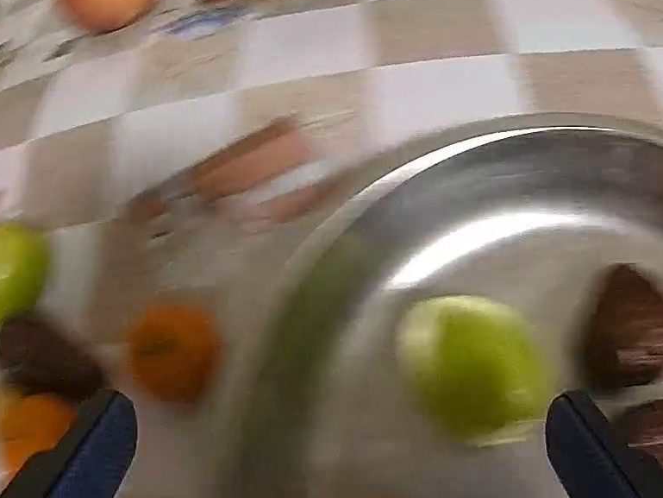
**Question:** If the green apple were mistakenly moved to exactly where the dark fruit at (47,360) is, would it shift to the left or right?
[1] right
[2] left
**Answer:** [2]

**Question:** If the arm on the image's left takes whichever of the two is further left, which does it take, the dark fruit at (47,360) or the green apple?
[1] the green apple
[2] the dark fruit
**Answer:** [2]

